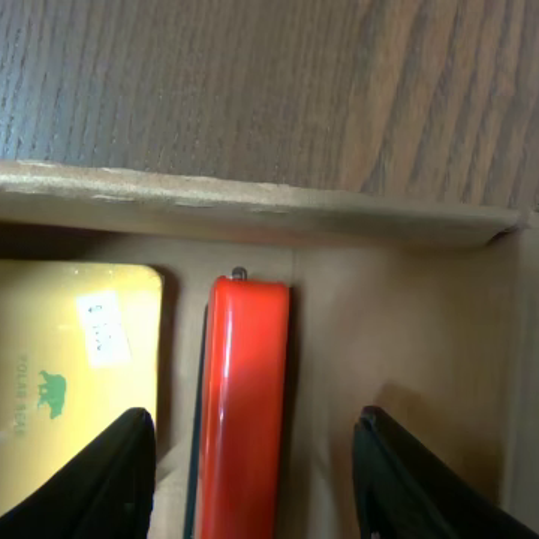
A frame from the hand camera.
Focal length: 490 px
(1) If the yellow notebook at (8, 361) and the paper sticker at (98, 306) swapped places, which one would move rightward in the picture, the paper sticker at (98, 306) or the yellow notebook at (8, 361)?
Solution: the yellow notebook
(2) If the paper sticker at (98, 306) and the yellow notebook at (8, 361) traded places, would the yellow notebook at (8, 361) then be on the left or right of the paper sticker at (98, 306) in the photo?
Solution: right
